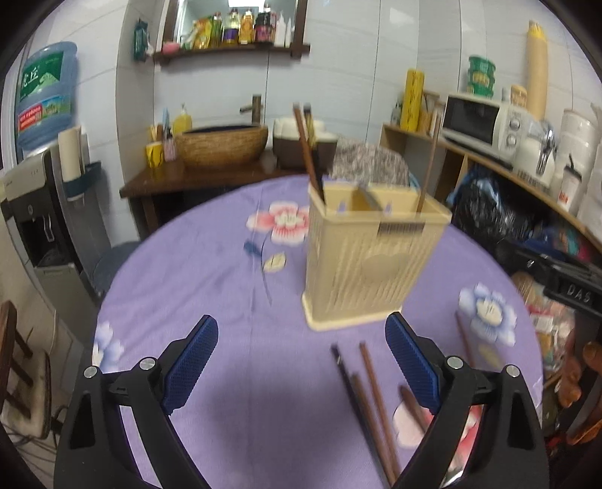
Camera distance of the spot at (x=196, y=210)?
Depth: 19.0 in.
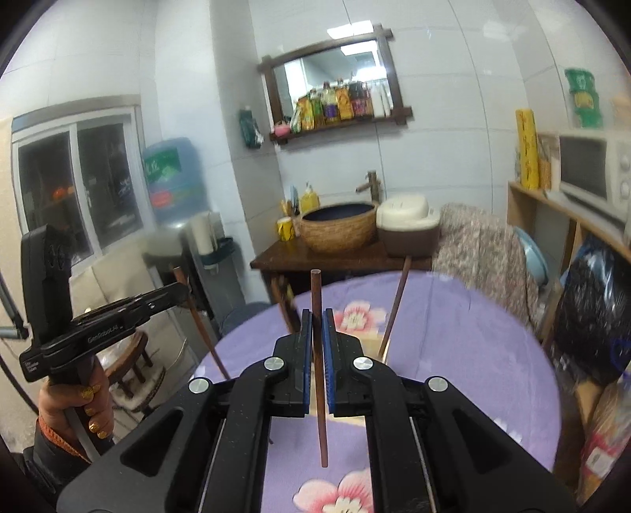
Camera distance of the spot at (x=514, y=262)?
Depth: 26.4 in.
